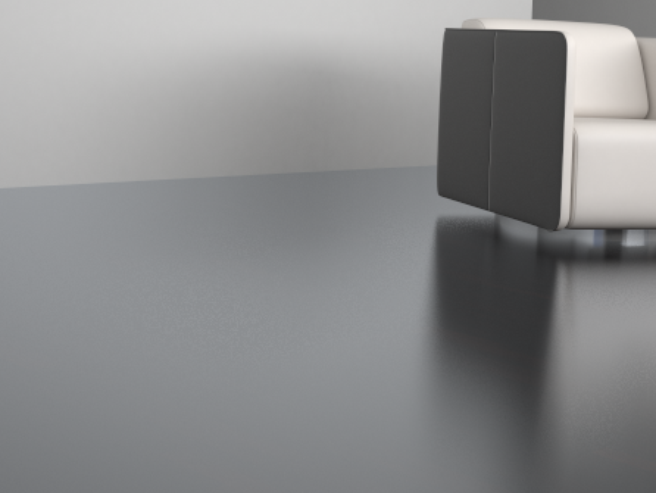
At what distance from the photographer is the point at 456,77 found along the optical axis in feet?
15.1

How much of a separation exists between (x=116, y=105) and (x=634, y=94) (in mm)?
1962

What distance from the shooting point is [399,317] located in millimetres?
2941

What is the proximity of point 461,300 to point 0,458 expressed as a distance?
1492 millimetres

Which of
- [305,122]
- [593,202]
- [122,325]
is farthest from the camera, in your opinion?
[305,122]

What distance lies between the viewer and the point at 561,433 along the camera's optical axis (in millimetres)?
2157

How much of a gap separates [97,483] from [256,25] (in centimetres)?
386

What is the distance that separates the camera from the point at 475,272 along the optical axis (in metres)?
3.53

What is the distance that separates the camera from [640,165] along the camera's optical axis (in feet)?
13.3

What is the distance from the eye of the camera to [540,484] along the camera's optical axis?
1.91m

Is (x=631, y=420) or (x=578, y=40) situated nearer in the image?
(x=631, y=420)

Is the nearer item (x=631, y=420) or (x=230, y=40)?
(x=631, y=420)

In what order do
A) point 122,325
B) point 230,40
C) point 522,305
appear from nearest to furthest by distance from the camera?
1. point 122,325
2. point 522,305
3. point 230,40

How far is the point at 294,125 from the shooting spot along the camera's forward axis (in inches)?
225

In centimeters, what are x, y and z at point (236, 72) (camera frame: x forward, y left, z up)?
(544, 39, 72)

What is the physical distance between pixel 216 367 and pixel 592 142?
193 centimetres

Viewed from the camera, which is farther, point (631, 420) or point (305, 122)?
point (305, 122)

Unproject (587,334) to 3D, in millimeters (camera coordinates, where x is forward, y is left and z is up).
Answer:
(2869, -554, -181)

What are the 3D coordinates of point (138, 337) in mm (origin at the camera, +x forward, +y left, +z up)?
(2624, 372, -175)

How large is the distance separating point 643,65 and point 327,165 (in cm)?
167

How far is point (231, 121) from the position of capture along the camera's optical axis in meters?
5.46

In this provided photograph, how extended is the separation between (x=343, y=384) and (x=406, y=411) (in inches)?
6.9

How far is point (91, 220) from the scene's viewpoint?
13.4 ft
